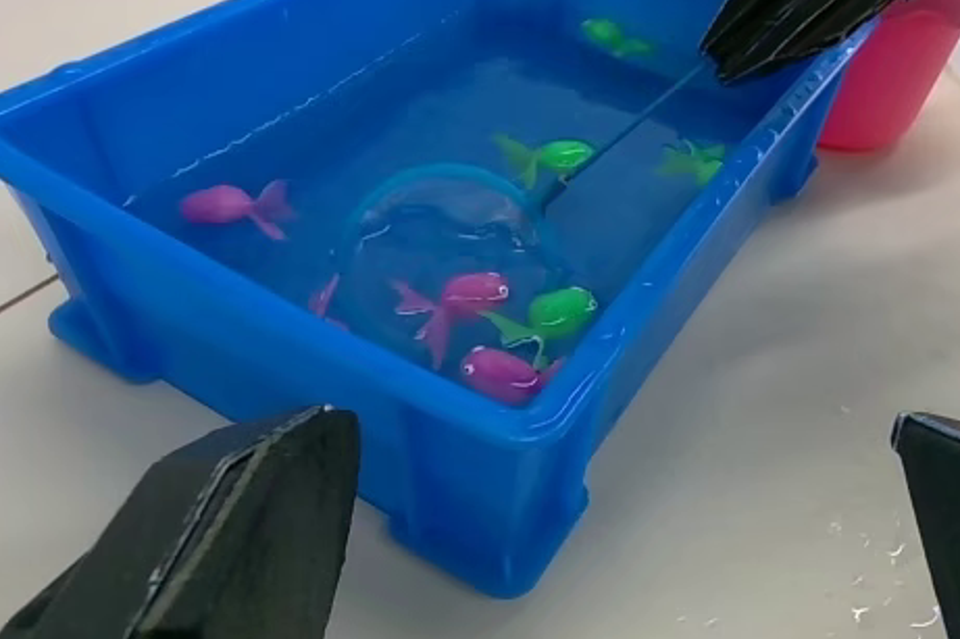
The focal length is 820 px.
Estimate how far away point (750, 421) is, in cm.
29.0
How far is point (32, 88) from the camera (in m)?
0.226
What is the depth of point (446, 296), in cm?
27.1
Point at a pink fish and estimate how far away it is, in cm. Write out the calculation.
Position in the image: (213, 207)
Opposite edges: (180, 211), (292, 211)
Size in pixels = 292 - 180 = 112 px
True size: about 3.6 cm
Distance = focal length * true size / size in pixels = 820 * 3.6 / 112 = 26.4 cm
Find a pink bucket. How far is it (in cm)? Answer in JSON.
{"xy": [938, 26], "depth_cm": 35.9}
